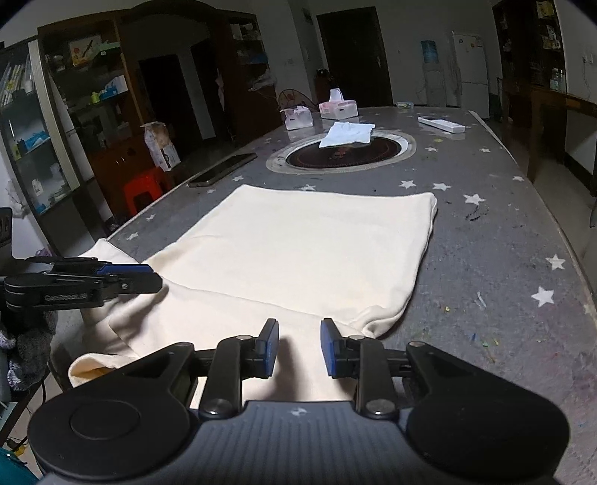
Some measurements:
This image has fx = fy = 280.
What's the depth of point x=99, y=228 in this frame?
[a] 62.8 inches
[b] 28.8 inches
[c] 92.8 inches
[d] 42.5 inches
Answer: a
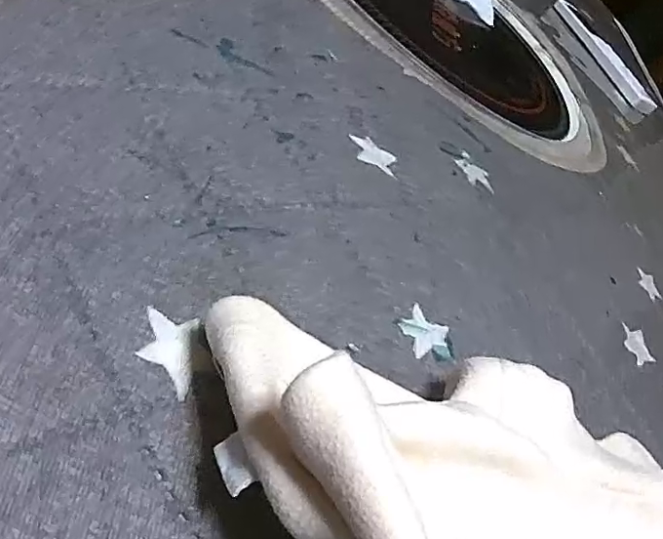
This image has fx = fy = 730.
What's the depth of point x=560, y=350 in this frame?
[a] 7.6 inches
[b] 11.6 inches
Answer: b
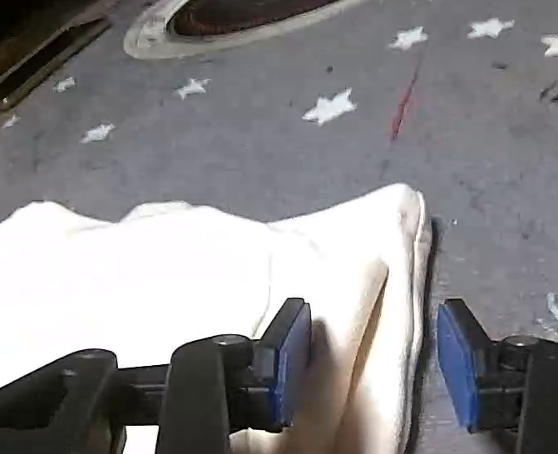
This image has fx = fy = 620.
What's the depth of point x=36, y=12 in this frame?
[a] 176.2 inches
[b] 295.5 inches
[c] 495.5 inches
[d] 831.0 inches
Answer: a
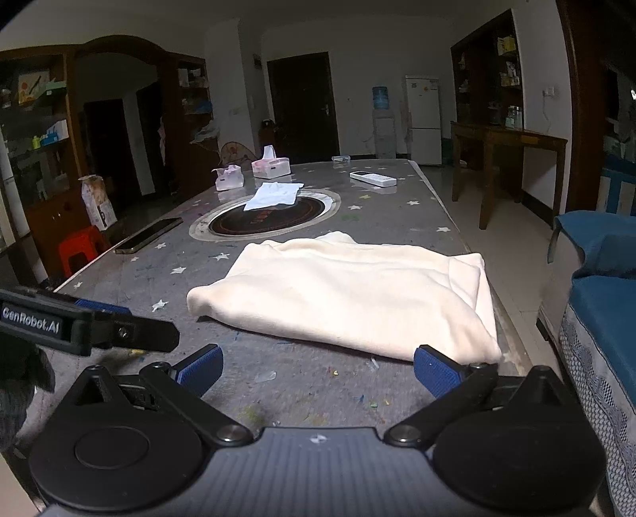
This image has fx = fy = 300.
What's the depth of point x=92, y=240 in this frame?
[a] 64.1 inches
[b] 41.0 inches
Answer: a
